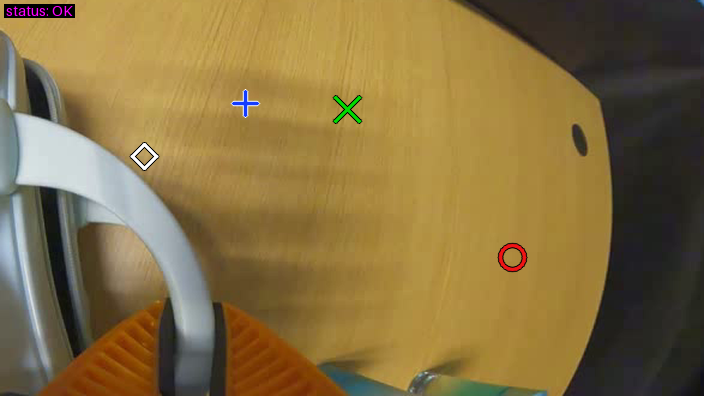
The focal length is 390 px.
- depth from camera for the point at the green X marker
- Roughly 25.2 centimetres from the viewpoint.
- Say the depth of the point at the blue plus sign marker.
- About 21.7 centimetres from the camera.
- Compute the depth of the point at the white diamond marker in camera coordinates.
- The depth is 18.3 centimetres.
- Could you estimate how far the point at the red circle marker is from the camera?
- 32.4 centimetres, roughly.
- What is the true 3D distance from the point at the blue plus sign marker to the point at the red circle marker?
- Just about 26.9 centimetres.
